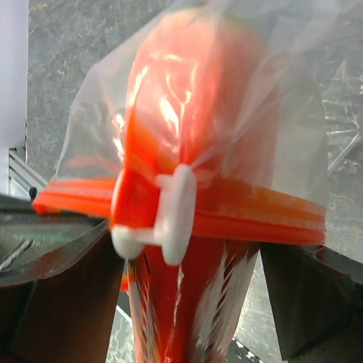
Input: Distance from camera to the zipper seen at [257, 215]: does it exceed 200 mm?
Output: No.
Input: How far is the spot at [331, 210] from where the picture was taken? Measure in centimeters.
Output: 26.0
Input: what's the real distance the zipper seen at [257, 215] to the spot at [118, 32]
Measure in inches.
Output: 15.9
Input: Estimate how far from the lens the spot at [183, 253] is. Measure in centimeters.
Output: 7.5
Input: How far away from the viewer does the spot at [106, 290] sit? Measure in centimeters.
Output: 11.3
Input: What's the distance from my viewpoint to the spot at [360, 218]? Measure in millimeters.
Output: 246
